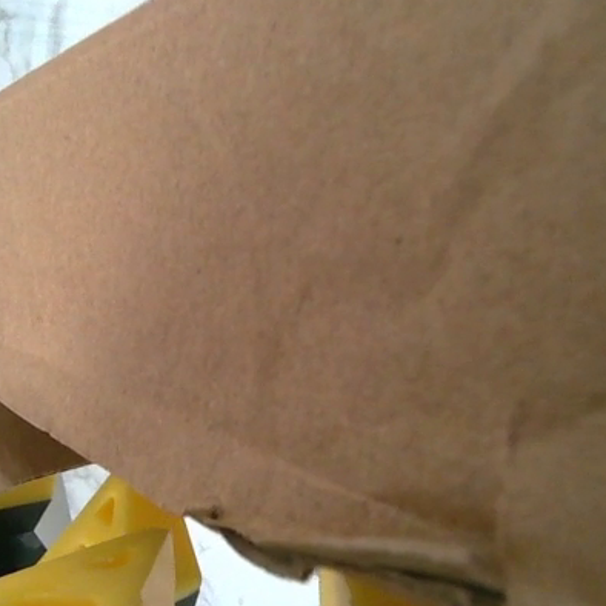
hand move to the cardboard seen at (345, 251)	0.3in to the right, 2.2in up, 0.9in back.
